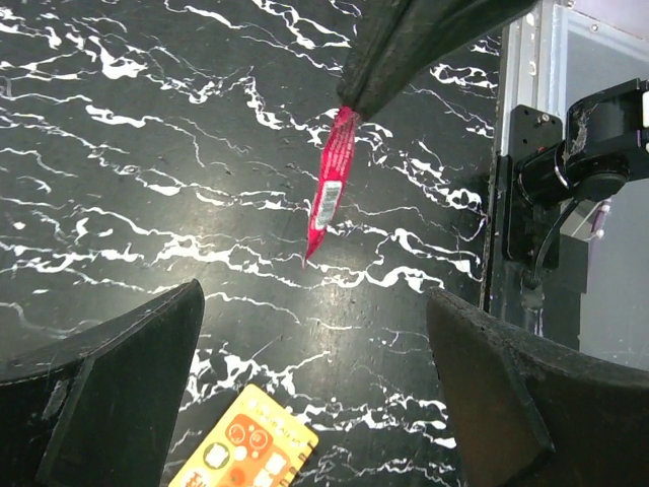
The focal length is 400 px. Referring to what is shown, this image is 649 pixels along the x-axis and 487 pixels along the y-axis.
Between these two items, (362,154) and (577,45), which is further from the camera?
(577,45)

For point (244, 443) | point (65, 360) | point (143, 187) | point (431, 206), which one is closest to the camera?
point (65, 360)

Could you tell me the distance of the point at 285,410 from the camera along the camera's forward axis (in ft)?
1.15

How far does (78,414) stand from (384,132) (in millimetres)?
415

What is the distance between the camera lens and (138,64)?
1.266 ft

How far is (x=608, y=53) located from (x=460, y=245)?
391 millimetres

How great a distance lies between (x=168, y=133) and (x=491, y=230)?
1.170ft

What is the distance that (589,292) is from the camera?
1.521 ft

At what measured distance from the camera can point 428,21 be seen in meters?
0.12

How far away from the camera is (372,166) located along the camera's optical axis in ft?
1.40

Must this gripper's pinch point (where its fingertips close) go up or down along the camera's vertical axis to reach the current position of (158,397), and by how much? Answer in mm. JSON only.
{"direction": "down", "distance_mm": 23}

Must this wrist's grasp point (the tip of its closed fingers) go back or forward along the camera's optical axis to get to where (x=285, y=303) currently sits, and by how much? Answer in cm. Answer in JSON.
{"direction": "forward", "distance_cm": 22.5}

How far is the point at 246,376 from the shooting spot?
35.2 cm

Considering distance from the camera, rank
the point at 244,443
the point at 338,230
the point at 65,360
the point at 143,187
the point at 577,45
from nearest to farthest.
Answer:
the point at 65,360, the point at 244,443, the point at 143,187, the point at 338,230, the point at 577,45

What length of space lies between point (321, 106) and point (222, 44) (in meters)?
0.12

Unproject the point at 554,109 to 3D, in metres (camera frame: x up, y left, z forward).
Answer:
(0.177, -0.307, 0.508)

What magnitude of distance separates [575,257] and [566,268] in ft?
0.07

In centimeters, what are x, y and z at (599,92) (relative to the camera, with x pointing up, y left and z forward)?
(13.9, -25.6, 35.5)

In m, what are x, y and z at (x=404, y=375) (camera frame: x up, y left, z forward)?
(-0.127, -0.085, 0.388)

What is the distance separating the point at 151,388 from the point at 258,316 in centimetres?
26.1

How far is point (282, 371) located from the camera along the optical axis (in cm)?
36.1

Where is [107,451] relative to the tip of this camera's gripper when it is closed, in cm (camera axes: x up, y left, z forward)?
(-2.5, 4.3, -6.5)

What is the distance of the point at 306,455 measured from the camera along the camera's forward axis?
339 millimetres

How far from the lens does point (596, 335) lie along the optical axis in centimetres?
45.3

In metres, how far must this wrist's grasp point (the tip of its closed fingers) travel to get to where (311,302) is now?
0.23

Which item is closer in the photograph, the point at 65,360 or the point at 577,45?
the point at 65,360

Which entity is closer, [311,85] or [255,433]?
[255,433]
